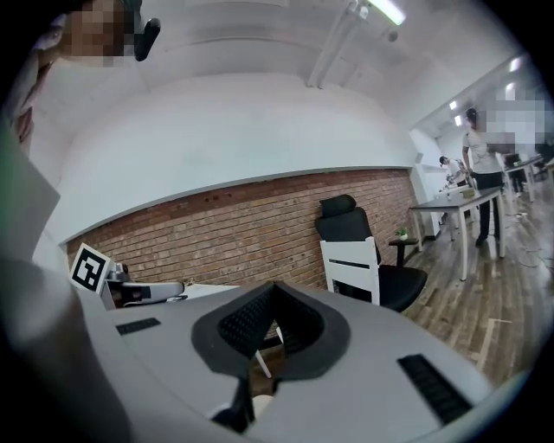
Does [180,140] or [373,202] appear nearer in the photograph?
[180,140]

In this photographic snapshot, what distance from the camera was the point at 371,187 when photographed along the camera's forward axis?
54.41 inches

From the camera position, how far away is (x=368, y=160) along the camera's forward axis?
1254 mm

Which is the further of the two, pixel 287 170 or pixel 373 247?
pixel 287 170

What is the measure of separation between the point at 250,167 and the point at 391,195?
1.879 meters

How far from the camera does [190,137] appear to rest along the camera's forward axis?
0.858 metres

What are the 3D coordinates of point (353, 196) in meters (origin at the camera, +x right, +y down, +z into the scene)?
(0.818, -0.256, 1.287)

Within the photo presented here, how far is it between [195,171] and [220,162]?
0.202 metres

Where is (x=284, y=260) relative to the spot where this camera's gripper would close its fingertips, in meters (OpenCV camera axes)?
(0.058, 0.276, 0.924)

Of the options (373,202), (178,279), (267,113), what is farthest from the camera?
(373,202)

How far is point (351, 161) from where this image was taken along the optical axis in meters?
1.181

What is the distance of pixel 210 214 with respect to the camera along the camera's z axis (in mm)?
960

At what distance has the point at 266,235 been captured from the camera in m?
1.030

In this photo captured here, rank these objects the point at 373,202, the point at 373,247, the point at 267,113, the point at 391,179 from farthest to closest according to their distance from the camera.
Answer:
the point at 391,179, the point at 373,202, the point at 267,113, the point at 373,247

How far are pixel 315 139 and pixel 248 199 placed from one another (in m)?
0.863

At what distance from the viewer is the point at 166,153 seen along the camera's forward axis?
2.621ft

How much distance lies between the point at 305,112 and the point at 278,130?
1.545 ft

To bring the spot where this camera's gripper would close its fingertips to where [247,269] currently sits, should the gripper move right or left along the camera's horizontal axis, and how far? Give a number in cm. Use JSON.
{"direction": "left", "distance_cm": 23.2}

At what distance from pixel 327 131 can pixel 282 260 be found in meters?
1.353

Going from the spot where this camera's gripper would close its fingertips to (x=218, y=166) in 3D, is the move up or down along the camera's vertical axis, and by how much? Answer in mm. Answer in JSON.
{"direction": "up", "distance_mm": 457}

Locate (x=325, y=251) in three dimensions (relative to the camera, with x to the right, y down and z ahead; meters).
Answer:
(0.288, 0.190, 0.762)

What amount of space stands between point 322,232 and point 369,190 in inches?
37.31

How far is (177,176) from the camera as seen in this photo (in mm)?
808

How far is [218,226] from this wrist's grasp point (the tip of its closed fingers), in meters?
0.968

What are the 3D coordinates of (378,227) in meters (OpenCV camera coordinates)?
(1.192, 0.079, 1.321)

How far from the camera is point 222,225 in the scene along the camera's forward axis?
0.968 m

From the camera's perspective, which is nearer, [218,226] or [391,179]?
[218,226]
